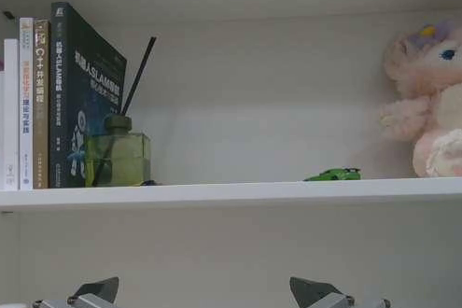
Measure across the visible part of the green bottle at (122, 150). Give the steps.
True size: about 9.2 cm
Edge pixels: (87, 150), (149, 150)
Apparent size = 149 - 87 = 62 px
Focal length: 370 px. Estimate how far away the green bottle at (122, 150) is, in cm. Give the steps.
Distance = focal length * true size / apparent size = 370 * 9.2 / 62 = 54.9 cm
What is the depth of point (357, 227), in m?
0.634
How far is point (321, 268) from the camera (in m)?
0.635
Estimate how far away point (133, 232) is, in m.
0.657
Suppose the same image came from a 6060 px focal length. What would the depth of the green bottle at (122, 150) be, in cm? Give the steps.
Distance = focal length * true size / apparent size = 6060 * 9.2 / 62 = 899.2 cm
